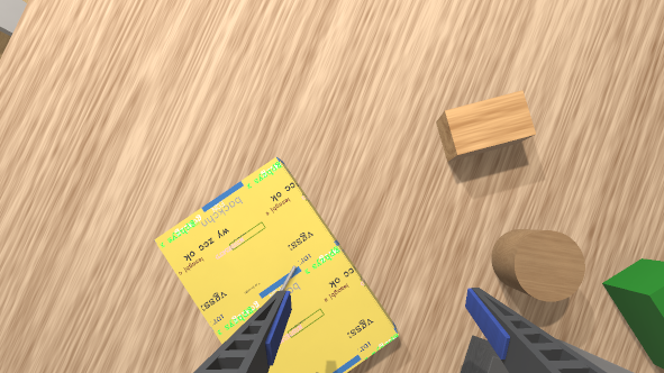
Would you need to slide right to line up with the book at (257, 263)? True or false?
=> false
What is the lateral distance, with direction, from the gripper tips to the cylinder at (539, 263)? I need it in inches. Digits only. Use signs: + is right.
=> +6
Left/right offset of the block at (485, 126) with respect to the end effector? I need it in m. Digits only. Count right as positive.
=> +0.11
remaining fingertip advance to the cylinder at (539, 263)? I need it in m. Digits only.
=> 0.05
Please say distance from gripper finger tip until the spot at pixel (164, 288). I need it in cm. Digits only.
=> 23
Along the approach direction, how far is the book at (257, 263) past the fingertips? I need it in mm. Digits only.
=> 80
